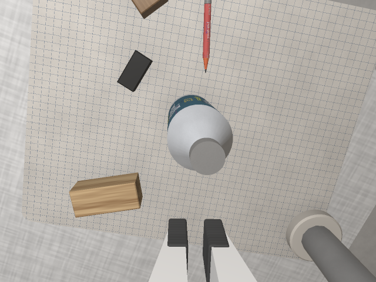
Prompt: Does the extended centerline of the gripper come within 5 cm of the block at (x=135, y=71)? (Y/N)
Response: N

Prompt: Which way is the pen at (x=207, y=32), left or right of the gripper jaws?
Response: Right

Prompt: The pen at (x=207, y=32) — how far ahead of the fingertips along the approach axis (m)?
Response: 0.311 m

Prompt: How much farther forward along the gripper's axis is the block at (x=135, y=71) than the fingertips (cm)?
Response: 29.2 cm

